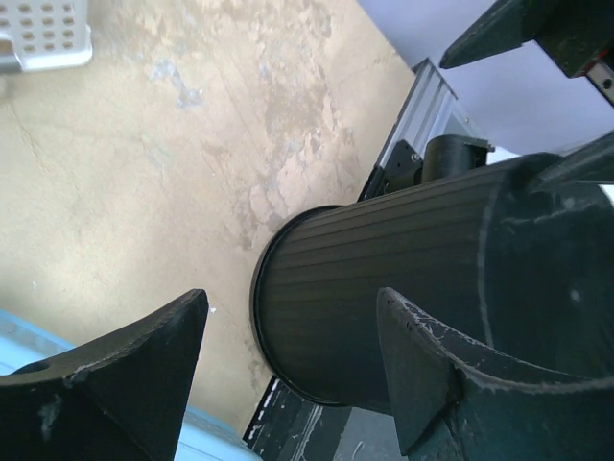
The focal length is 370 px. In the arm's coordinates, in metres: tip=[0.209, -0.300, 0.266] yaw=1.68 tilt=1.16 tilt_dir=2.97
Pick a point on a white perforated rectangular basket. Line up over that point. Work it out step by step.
White perforated rectangular basket: pixel (45, 31)
Where the gripper would land: (155, 314)
Offset right in the image: about -0.117 m
Offset up in the image: about 0.221 m
Image right, in the arm's axes = (cos(yaw), sin(yaw)) = (cos(1.68), sin(1.68)) = (-0.109, 0.994)
Image up, in the arm's axes = (-sin(yaw), cos(yaw)) = (-0.994, -0.109)
Move = offset right * image right + offset up * image up = -0.117 * (-0.109, 0.994) + 0.221 * (-0.994, -0.109) = (-0.207, -0.140) m
Goal = tip + move = (0.209, -0.300) + (-0.207, -0.140) = (0.002, -0.440) m
Distance to move = sqrt((-0.207)^2 + (-0.140)^2) = 0.250 m
Lined up before moving (within 0.02 m)? 0.250 >= 0.02, so no
